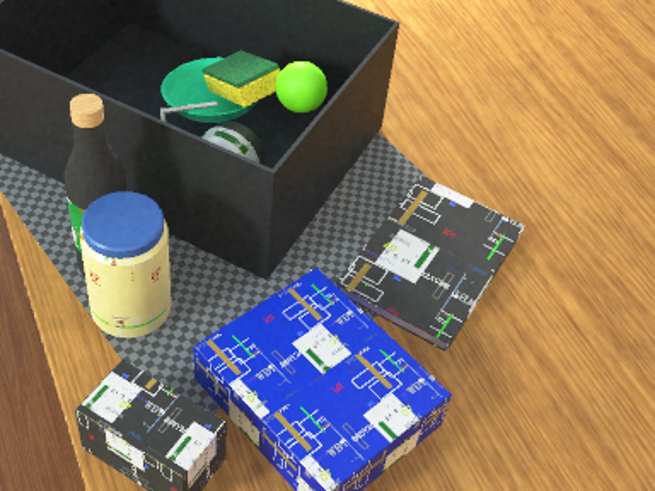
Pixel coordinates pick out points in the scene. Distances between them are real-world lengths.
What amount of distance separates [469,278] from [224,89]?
1.190 feet

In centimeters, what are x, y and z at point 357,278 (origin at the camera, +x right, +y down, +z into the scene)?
(3.3, 3.7, 107.6)

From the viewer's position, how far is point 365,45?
1.178 m

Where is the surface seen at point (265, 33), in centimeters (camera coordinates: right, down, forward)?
(-8.1, -27.6, 124.5)

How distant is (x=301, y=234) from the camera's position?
1.131 meters

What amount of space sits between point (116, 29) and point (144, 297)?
0.517 m

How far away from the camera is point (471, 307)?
1.065 m

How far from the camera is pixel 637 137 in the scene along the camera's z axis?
129.8 cm

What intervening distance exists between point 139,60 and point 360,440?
657 millimetres

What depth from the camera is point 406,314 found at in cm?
105.0

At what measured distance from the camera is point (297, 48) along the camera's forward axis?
123.6cm

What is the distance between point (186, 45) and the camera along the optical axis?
4.367ft

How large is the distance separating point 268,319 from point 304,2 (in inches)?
16.79

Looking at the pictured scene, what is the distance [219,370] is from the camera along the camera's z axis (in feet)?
3.062

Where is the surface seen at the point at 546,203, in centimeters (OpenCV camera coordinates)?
(27.4, -5.2, 120.1)

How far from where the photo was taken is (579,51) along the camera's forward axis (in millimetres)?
1412
